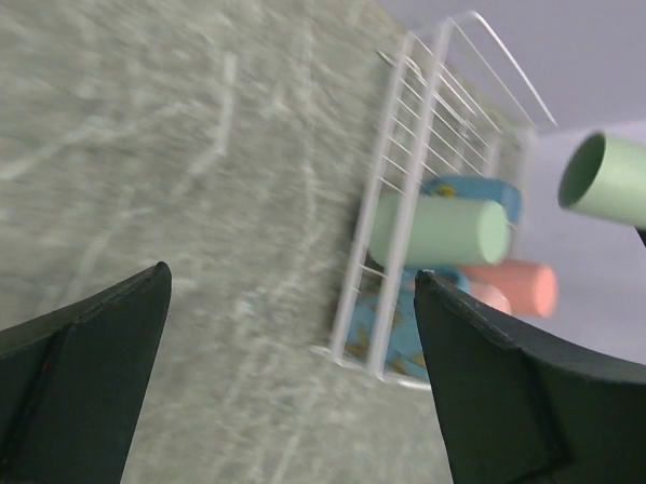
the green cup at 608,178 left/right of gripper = right
